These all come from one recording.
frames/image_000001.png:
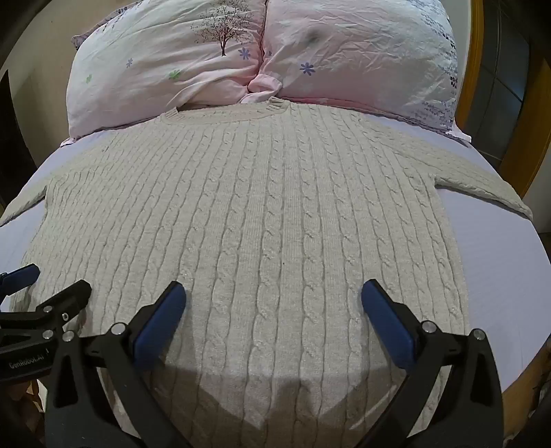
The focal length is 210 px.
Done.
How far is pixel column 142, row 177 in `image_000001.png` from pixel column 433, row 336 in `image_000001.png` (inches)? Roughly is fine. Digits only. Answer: 10
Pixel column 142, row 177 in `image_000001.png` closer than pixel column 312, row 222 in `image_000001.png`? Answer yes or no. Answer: No.
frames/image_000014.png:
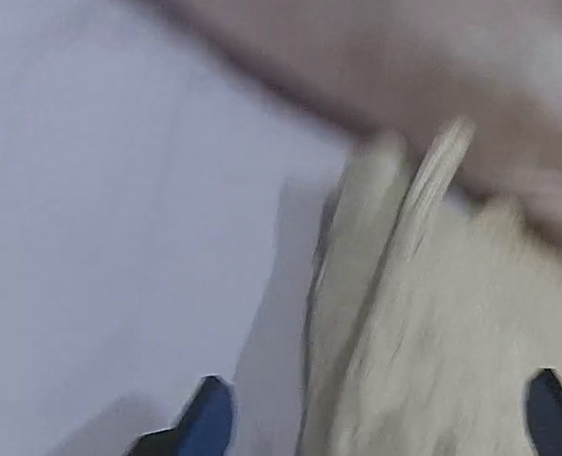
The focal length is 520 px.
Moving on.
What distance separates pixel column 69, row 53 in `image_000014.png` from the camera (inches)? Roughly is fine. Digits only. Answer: 7
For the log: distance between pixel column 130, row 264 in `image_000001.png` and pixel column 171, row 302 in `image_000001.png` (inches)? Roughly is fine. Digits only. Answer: 2
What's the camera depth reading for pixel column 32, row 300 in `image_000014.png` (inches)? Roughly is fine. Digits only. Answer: 5
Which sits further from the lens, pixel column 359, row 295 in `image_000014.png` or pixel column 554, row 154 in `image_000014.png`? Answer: pixel column 554, row 154 in `image_000014.png`
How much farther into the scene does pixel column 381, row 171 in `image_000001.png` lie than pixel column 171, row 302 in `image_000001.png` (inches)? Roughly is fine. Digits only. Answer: 4
